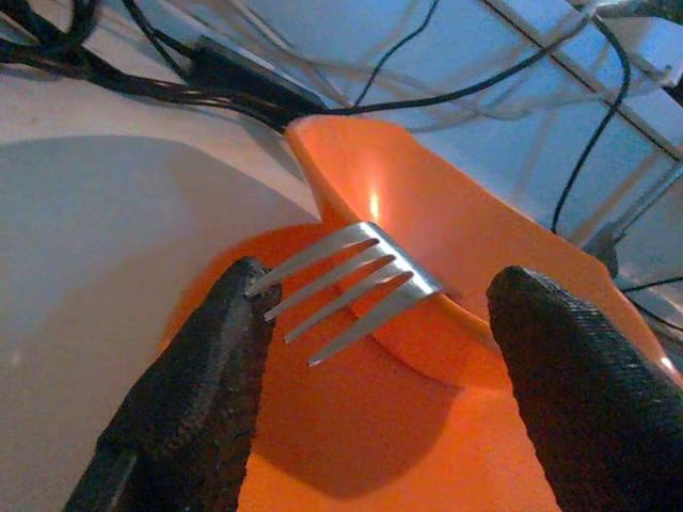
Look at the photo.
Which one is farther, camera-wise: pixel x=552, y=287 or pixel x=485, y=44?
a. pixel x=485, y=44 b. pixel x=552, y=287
a
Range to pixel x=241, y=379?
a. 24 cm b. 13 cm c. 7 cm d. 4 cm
c
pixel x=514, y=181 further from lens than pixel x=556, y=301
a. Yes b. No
a
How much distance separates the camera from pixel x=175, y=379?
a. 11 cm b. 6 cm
b
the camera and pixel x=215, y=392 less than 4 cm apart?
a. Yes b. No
b
